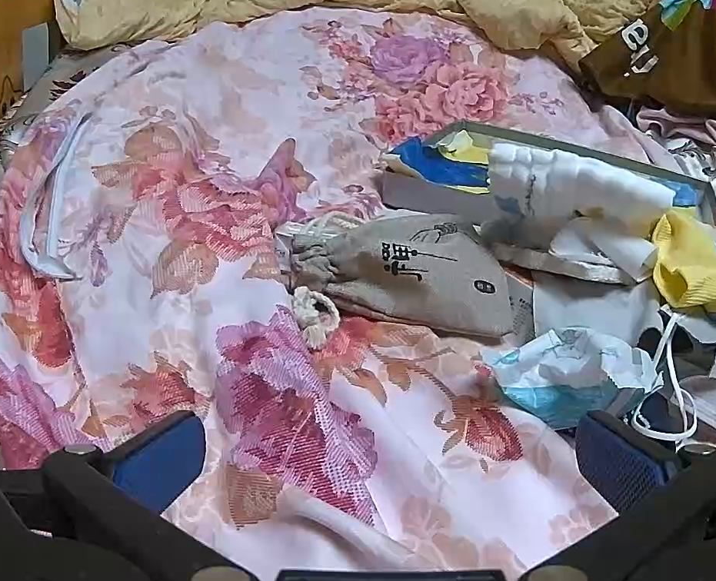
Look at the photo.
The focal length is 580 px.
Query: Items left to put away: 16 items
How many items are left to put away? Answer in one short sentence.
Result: There are 16 items left to put away.
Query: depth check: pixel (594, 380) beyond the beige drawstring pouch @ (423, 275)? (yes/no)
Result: no
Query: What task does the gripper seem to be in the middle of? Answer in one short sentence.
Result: It seems to be tidying up the items scattered on a bed.
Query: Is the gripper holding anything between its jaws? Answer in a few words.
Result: No, the jaws are empty.
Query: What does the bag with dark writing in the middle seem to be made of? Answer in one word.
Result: Fabric
